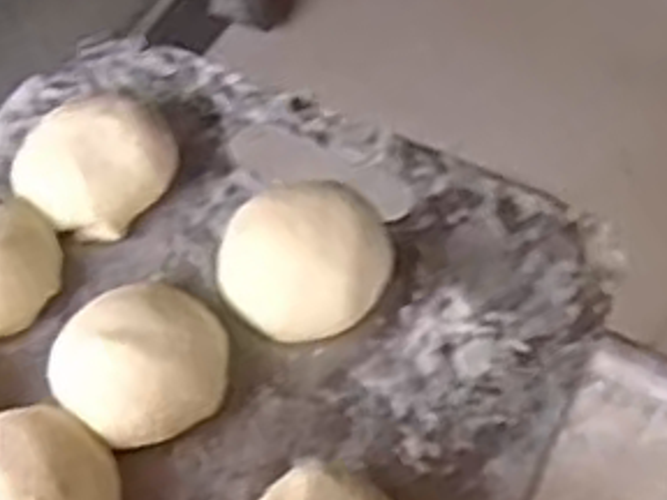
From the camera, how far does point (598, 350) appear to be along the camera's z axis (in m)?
0.560

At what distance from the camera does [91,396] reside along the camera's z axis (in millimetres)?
538

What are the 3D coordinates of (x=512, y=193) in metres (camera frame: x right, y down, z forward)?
(0.082, -0.026, 0.603)

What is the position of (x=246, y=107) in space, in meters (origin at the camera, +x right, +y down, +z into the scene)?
(-0.043, -0.070, 0.642)

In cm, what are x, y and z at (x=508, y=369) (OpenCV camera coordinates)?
(7.4, 5.0, 55.8)

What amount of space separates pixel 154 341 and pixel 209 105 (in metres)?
0.153

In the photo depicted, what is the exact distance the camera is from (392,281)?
22.80 inches

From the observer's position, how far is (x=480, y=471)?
0.536 meters

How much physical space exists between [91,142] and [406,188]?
14.7 centimetres

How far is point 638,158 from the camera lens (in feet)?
5.168

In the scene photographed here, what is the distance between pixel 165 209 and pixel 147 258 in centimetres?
2.4

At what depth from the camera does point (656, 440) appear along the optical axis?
0.539 meters

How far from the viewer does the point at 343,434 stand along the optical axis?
54.9 cm

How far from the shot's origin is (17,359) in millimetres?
580

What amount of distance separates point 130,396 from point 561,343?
0.600 feet

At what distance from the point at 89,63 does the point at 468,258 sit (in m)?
0.221

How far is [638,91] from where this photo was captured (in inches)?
62.33
